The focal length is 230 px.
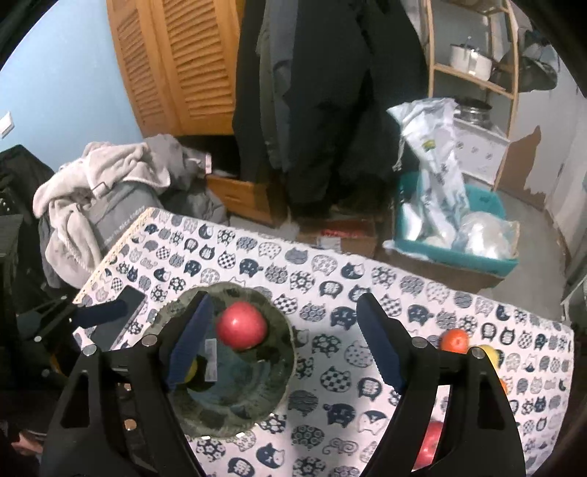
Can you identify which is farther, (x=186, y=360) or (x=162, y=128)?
(x=162, y=128)

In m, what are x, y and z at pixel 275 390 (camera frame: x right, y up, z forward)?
(-0.011, -0.203, 0.251)

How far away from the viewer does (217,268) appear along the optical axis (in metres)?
0.430

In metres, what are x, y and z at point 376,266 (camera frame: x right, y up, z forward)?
(0.154, -0.048, 0.352)

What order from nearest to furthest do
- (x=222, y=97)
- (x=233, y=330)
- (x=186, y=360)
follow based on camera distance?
(x=186, y=360) → (x=233, y=330) → (x=222, y=97)

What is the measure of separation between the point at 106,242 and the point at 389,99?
0.795 m

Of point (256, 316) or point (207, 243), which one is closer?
point (256, 316)

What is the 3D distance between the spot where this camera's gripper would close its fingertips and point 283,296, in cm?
25.0

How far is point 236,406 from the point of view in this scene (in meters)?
0.250

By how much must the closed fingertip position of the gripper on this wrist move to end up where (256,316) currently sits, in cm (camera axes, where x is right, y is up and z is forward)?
(-3.9, -7.2, 17.0)

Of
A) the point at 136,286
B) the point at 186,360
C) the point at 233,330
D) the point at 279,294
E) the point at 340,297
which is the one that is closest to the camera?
the point at 186,360

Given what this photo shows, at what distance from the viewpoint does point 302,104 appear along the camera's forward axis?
42.0cm

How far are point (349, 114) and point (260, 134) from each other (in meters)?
0.249

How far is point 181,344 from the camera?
2.93 inches

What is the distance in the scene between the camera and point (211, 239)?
1.523ft

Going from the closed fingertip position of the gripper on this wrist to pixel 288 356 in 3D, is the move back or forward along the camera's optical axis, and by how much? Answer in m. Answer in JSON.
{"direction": "forward", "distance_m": 0.135}

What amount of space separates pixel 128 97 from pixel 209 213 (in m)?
0.784

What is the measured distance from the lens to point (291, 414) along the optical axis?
225 mm

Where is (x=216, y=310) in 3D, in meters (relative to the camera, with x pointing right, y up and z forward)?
(-0.118, -0.129, 0.373)

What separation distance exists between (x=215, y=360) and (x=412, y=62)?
77.9cm

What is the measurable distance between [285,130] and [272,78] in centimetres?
13.6

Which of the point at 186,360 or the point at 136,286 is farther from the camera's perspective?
the point at 136,286

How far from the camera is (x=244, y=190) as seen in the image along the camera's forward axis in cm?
89.3

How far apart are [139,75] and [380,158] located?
3.421ft

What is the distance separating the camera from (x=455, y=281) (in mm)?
432

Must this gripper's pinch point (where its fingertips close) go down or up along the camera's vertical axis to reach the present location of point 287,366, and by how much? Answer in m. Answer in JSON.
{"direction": "down", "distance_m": 0.126}

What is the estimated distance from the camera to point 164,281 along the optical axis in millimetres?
422
